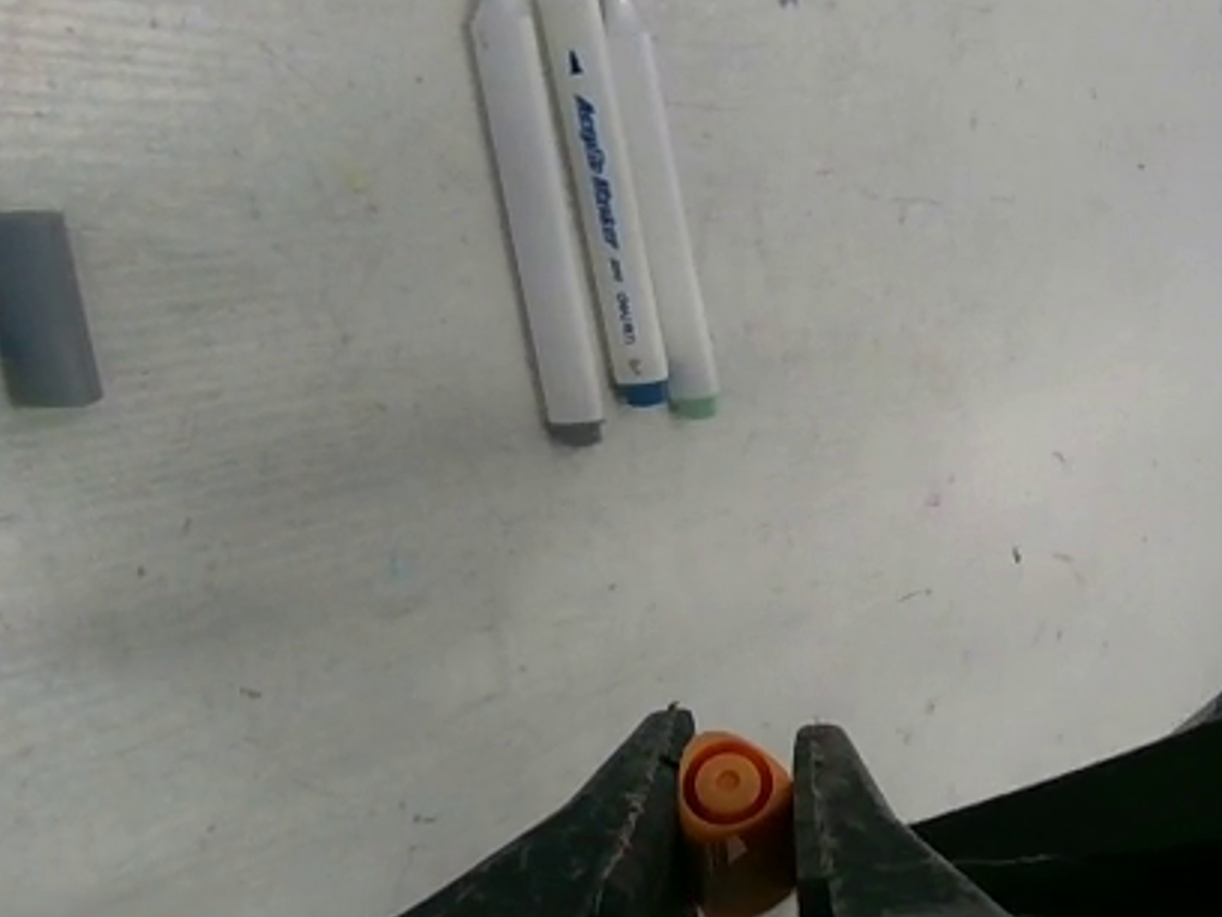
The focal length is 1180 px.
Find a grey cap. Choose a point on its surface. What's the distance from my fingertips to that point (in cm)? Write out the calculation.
Where the fingertips would meet: at (747, 746), depth ≈ 14.9 cm
Grey cap: at (28, 271), depth ≈ 18.4 cm
Ahead = object depth - fingertip depth = 18.4 - 14.9 = 3.5 cm
Right of the fingertips ≈ -11.5 cm
Down from the fingertips ≈ -7.1 cm
Total distance = √(ahead² + right² + down²) = √(3.5² + (-11.5)² + (-7.1)²) = 14.0 cm
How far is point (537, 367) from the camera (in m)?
0.272
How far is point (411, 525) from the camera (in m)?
0.258
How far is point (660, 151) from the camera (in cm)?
27.1
